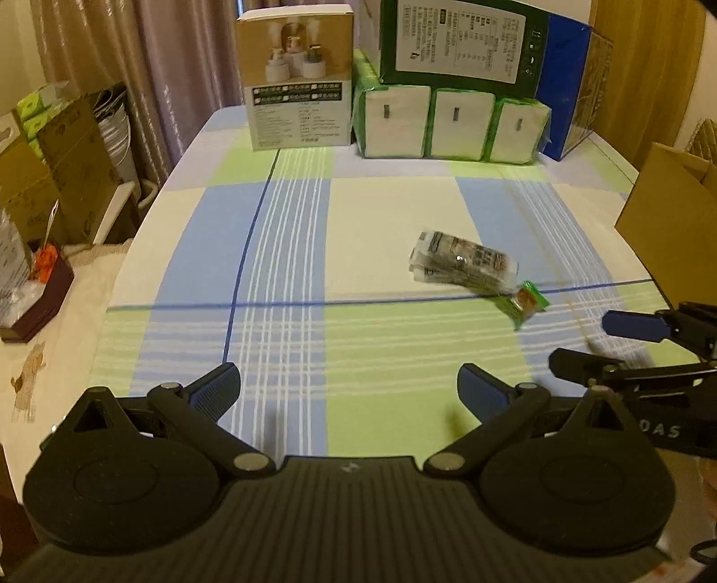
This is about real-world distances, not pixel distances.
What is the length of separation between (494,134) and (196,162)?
0.40 meters

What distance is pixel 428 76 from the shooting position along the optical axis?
32.0cm

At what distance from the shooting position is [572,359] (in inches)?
6.46

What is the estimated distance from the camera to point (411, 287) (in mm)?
268

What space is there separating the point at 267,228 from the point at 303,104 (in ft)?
0.59

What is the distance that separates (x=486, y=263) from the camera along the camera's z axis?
9.87 inches

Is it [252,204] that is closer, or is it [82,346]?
[252,204]

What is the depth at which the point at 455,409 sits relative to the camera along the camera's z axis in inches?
7.89

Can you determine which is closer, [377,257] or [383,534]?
[383,534]

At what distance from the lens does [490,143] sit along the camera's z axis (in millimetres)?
382

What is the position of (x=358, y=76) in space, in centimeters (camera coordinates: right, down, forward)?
(1.1, -25.5, 35.6)

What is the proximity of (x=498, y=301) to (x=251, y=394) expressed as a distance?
0.668ft

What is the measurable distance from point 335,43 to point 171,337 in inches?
13.73

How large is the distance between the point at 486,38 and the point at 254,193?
321mm

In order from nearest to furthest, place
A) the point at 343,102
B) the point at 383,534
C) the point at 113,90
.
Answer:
1. the point at 383,534
2. the point at 343,102
3. the point at 113,90

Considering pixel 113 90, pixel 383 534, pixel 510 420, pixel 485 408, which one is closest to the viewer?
pixel 383 534

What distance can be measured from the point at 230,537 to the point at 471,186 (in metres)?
0.39

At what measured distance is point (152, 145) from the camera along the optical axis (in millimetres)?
1226

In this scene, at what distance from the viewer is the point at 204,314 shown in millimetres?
250

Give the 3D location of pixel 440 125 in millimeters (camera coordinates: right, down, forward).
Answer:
(110, -194, 365)

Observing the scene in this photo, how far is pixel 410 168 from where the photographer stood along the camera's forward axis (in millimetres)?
384

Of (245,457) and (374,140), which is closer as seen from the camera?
(245,457)

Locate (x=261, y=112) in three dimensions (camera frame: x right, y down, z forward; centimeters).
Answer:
(-11.1, -21.7, 37.2)
